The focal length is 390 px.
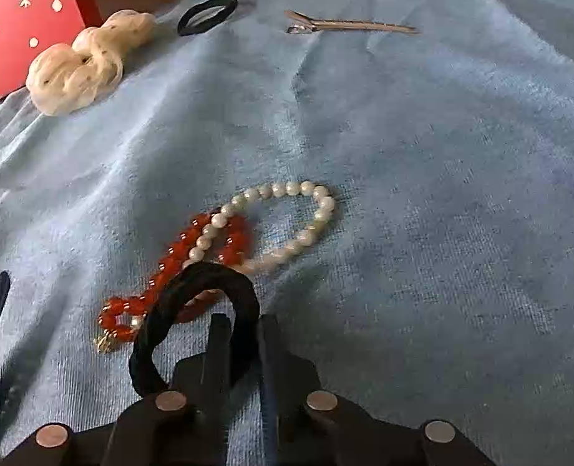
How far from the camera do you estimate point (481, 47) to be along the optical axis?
16.7 centimetres

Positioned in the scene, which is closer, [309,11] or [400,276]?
[400,276]

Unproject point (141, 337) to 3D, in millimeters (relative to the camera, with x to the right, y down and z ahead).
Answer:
(-47, 35, 117)

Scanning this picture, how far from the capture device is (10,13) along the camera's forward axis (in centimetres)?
28.6

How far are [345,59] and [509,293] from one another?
147mm

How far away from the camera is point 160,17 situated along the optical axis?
1.069 feet

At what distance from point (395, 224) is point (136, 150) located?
0.435ft

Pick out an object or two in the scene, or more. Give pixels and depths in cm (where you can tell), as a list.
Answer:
- metal hair clip [344,24]: 21.2 cm
- cream scrunchie [88,63]: 25.4 cm
- thick black hair tie [182,313]
- red bead bracelet [170,269]
- white pearl bracelet [294,219]
- thin black hair tie [207,15]

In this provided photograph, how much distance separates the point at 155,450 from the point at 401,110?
0.527ft

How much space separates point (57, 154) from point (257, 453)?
22.9 centimetres

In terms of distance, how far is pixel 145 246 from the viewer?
0.512 feet

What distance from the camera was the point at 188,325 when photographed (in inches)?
5.39

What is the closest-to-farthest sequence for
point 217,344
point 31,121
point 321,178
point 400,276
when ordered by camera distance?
point 217,344
point 400,276
point 321,178
point 31,121

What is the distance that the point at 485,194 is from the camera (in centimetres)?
13.0

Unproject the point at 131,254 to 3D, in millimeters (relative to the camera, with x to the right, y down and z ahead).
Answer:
(-66, 10, 155)

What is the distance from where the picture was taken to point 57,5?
28.8 centimetres

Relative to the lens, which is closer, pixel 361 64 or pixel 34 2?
pixel 361 64

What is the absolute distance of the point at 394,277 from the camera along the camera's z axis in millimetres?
126
